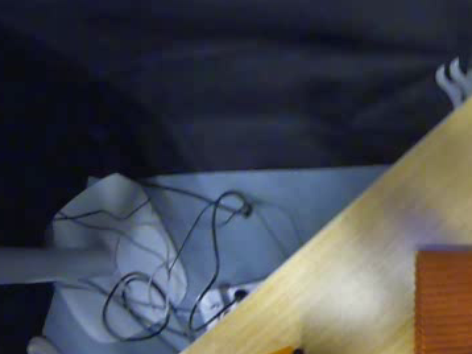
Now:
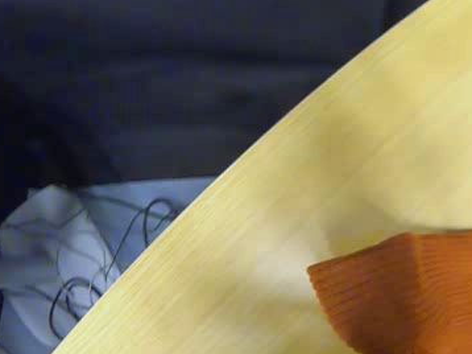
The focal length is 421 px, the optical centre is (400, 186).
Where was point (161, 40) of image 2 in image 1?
[245, 19]
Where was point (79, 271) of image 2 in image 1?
[140, 265]
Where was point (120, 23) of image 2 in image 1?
out of view
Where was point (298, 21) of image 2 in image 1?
[399, 4]
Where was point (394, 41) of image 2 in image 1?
out of view
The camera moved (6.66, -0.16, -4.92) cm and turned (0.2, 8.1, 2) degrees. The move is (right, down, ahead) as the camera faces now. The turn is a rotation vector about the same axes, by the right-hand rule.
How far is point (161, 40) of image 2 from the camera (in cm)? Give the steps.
Match in image 1: (245, 19)
Lens distortion: too large to triangulate
Estimated depth ≈ 52.3 cm
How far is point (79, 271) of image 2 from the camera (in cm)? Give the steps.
Match in image 1: (140, 265)
Lens distortion: too large to triangulate
Estimated depth ≈ 76.5 cm
